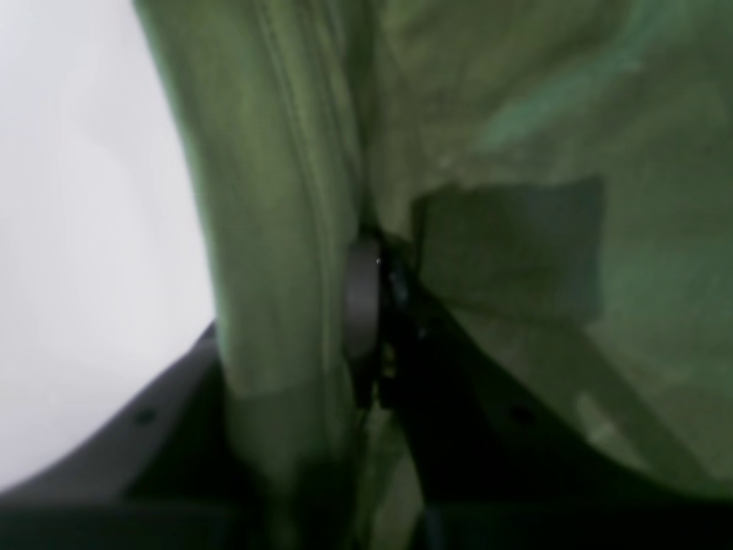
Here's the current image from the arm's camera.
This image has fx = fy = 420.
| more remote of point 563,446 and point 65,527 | Point 563,446. |
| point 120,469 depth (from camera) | 5.5 centimetres. |
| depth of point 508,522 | 4.0 centimetres. |
